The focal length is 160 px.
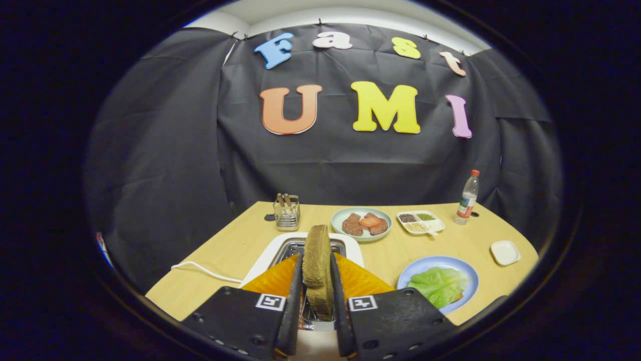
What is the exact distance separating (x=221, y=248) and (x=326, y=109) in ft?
2.551

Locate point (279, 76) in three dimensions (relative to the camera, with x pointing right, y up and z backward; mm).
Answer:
(-250, 670, -663)

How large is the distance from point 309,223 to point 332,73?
0.828 metres

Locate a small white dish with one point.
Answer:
(505,251)

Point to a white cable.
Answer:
(203, 269)

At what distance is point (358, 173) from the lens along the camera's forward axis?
770 millimetres

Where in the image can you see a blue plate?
[468, 273]

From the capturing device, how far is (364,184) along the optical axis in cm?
78.1

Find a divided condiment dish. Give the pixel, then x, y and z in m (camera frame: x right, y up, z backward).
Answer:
(420,222), at (0.340, -0.159, -0.486)

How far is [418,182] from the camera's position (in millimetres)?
767

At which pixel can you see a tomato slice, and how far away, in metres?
[371, 221], 0.498 metres

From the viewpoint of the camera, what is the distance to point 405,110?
26.84 inches

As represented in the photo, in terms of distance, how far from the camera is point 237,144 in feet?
2.365

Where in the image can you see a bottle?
[467, 198]

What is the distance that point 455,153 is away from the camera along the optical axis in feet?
2.312

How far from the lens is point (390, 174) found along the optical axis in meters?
0.765

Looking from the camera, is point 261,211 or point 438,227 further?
point 261,211

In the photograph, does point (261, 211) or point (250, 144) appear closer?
point (261, 211)

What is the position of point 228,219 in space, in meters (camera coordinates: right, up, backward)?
(-0.551, -0.233, -0.773)

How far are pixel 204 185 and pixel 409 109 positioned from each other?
3.743ft

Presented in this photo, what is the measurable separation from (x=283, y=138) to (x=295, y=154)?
0.360 feet

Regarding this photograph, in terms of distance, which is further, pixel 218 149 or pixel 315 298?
pixel 218 149

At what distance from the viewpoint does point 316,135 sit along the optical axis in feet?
2.416
